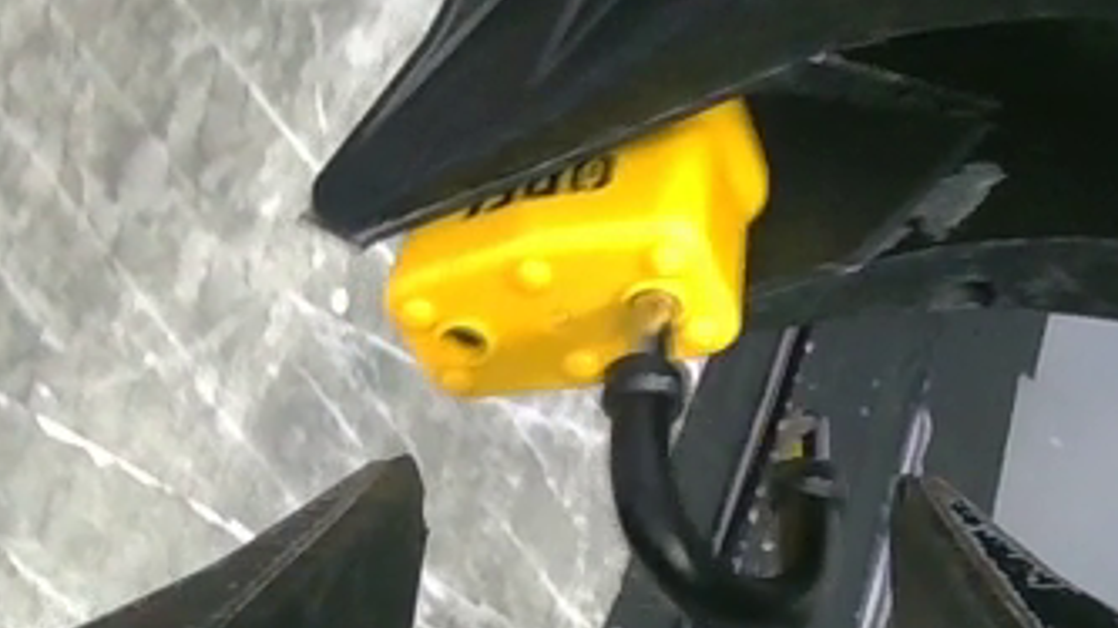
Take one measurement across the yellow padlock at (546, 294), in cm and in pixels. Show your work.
Physical size ≈ 5.1 cm
Edge pixels: (410, 347), (758, 213)
Size in the image = sqrt((758 - 410)^2 + (347 - 213)^2) = 373 px
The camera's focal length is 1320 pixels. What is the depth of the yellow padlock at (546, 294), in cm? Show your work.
Distance from the camera = focal length * physical size / size in the image = 1320 * 5.1 / 373 = 18.0 cm
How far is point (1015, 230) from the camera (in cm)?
17.8
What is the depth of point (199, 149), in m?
0.428
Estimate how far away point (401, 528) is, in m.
0.138
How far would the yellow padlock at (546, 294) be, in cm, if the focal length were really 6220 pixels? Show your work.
Distance from the camera = focal length * physical size / size in the image = 6220 * 5.1 / 373 = 85.0 cm
